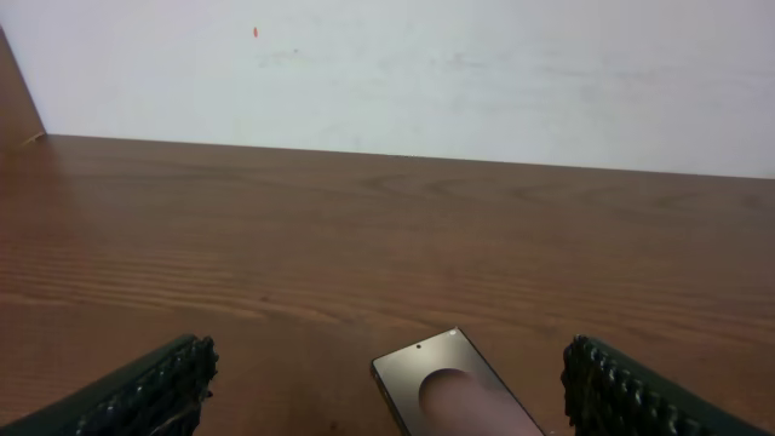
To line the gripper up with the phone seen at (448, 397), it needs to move 1.5 in to the right.
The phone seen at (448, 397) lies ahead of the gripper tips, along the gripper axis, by 4.3 in.
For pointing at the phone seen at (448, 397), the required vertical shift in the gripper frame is down.
